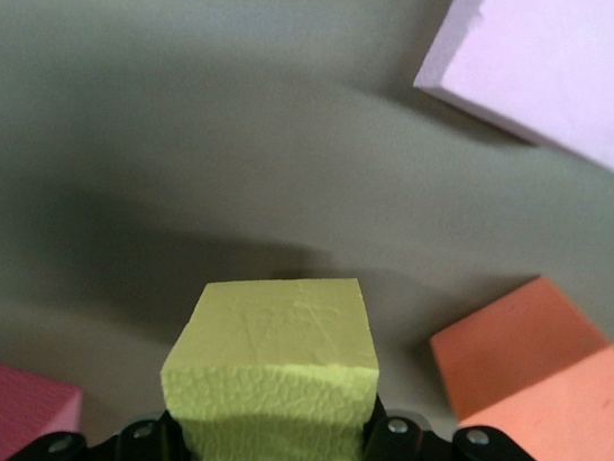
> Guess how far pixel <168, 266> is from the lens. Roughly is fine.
about 22 cm
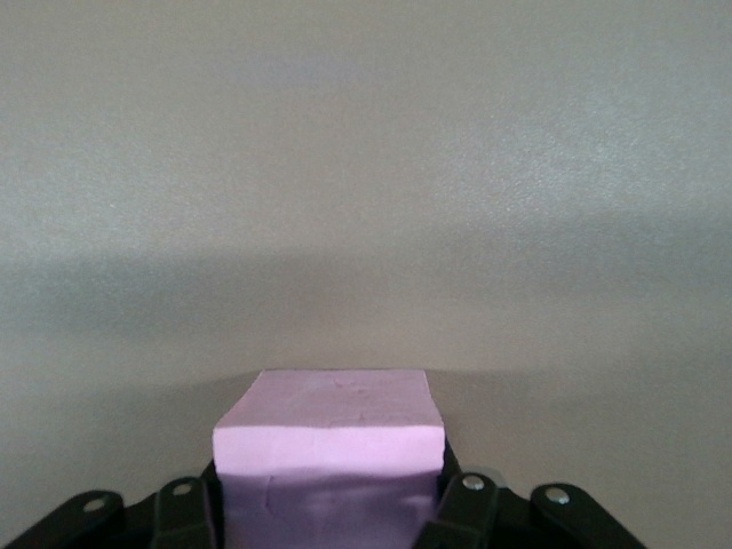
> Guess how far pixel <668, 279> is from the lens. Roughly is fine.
about 17 cm
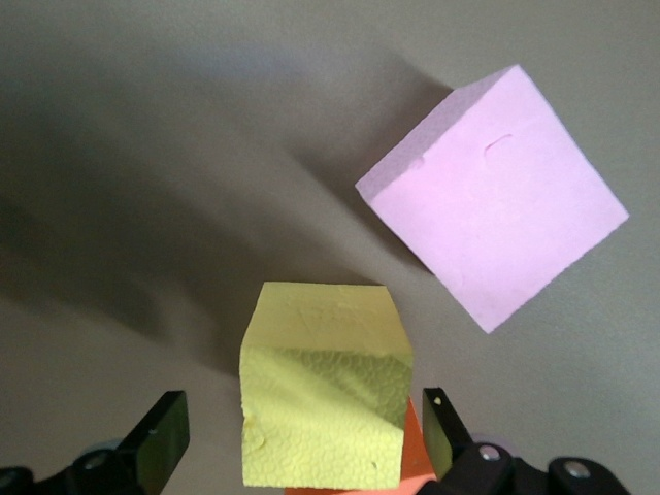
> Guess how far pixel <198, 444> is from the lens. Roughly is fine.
about 21 cm
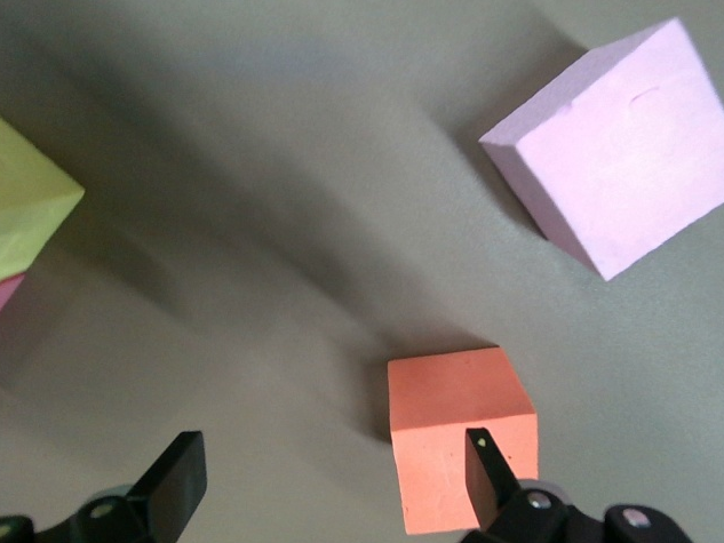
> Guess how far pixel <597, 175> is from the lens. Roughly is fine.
about 15 cm
